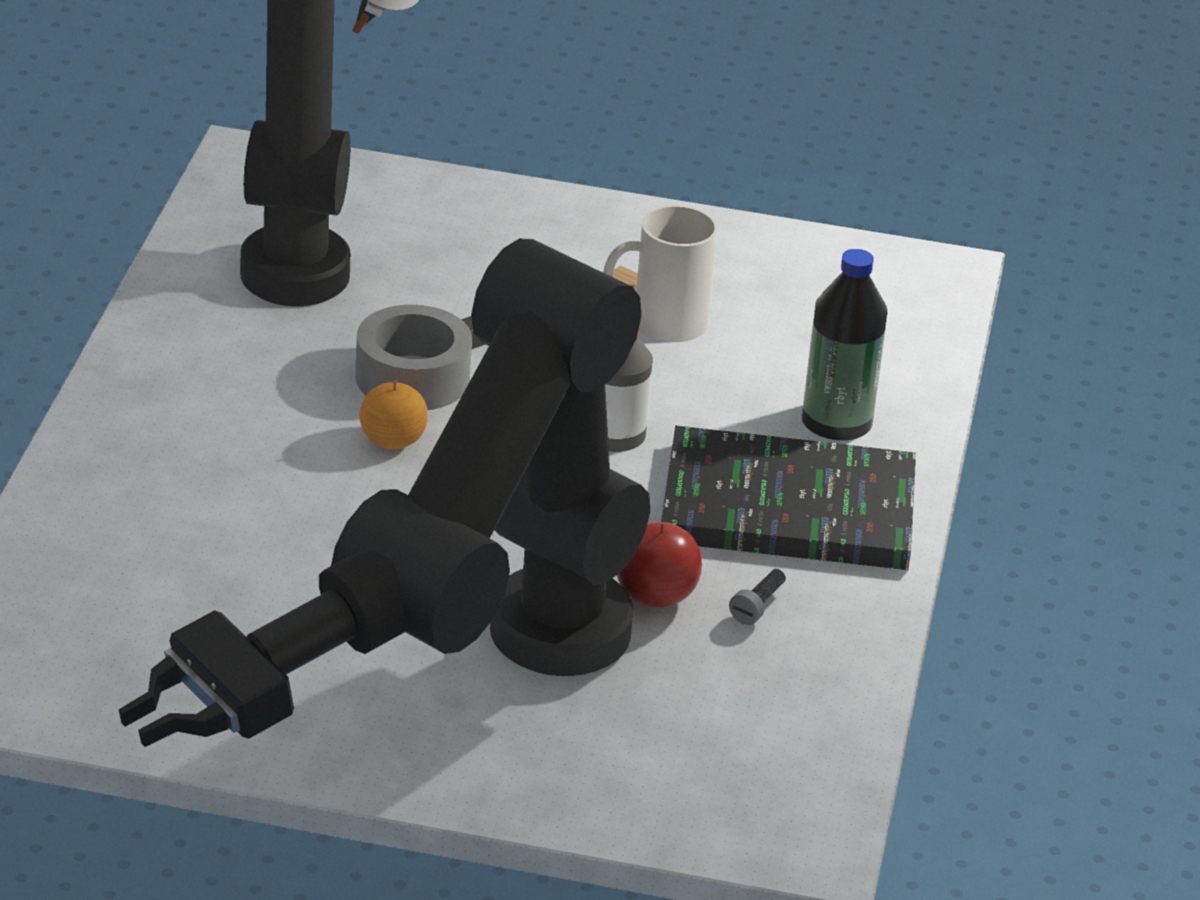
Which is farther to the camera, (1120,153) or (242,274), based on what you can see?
(1120,153)

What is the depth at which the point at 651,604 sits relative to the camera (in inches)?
126.29

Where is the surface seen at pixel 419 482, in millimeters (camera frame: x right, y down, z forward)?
(-139, 25, 2833)

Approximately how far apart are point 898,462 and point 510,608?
17.48 inches

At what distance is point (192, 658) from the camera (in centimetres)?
273.0

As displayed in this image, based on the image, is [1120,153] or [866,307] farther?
[1120,153]

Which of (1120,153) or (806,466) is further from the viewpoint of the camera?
(1120,153)

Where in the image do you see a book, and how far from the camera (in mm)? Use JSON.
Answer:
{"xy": [792, 497], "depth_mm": 3341}

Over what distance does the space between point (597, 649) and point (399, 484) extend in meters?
0.317

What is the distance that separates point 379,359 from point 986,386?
4.876 ft

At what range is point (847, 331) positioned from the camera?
3383mm

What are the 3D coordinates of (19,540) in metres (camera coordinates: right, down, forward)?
(-0.514, 0.080, 3.247)

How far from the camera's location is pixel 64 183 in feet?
16.358

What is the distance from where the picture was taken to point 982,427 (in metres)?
4.661

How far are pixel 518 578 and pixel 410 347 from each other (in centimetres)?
40.1

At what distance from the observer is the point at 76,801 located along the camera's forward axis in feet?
13.033

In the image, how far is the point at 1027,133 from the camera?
5267 mm

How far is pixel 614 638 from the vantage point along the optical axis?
123.65 inches
